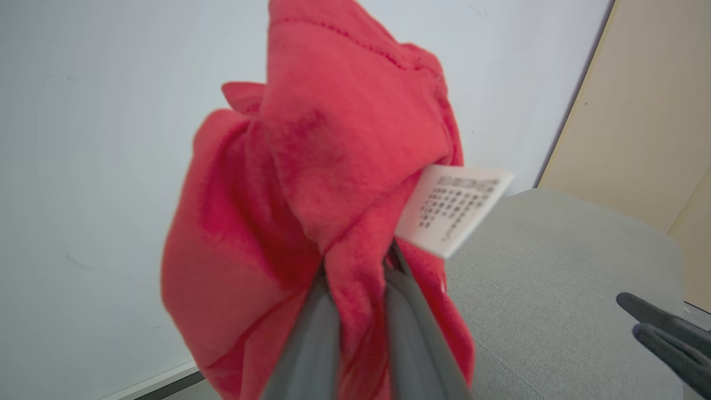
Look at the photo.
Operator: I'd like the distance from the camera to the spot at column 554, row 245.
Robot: About 62 cm
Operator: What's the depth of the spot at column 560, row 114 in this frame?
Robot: About 123 cm
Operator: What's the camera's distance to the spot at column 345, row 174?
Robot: About 8 cm
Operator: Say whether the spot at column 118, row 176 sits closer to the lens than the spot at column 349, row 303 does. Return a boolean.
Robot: False
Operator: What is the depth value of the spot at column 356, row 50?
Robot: About 8 cm
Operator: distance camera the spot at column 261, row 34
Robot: About 40 cm
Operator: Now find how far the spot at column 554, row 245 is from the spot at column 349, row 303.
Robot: About 71 cm
